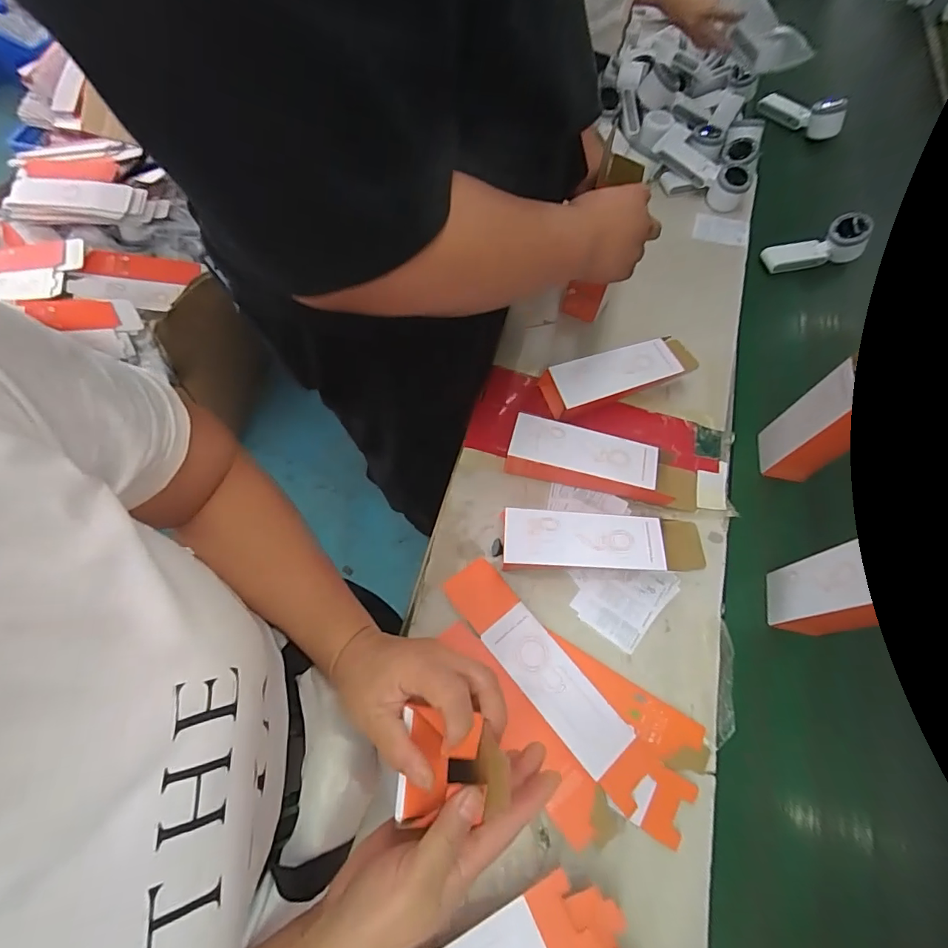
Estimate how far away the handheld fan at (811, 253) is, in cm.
79.6
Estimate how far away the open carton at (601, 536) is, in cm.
55.0
